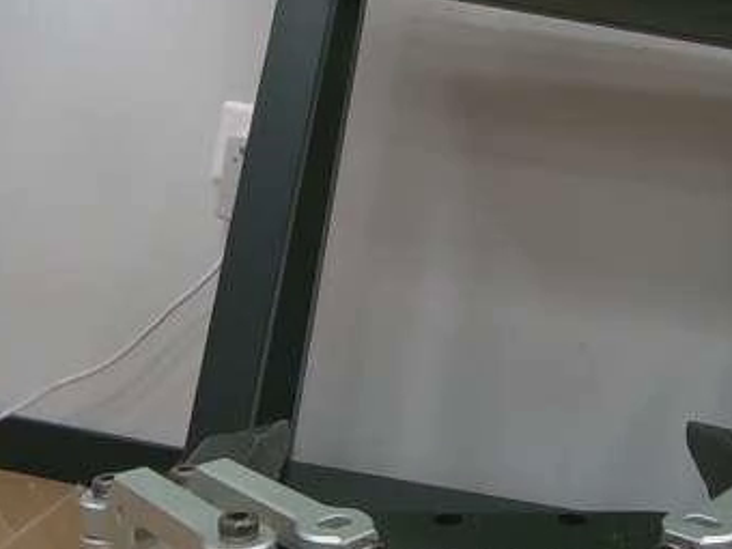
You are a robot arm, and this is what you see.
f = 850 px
Point (162,7) or point (326,91), which one's closer? point (326,91)
Which is the closer of the two, point (78,382) or point (248,173)? point (248,173)
Find the distance between point (145,179) and the camera. (in centimetres) Roughly is fine. Number only. 90
What's the distance to point (700,280) from the camera position in centimetres? Roughly is fine. Number only. 83
